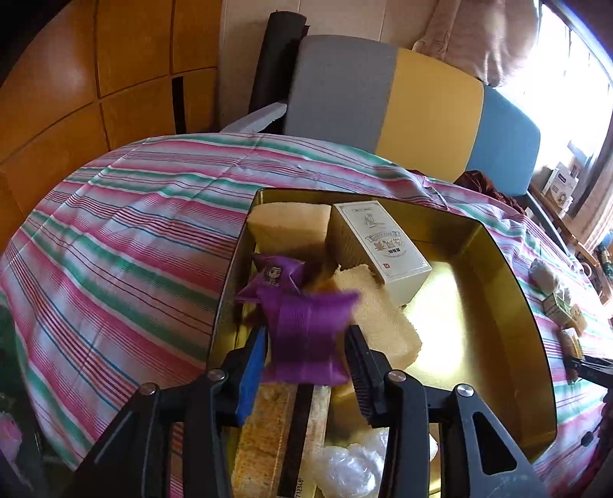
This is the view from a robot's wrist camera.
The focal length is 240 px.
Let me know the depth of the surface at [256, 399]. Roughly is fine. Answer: 0.12 meters
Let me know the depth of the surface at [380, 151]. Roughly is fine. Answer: 0.79 meters
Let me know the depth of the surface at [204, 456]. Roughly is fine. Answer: 0.04 meters
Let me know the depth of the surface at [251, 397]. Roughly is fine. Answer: 0.07 meters
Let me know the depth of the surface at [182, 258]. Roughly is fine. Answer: 0.22 meters
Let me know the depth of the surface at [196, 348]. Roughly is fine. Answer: 0.16 meters
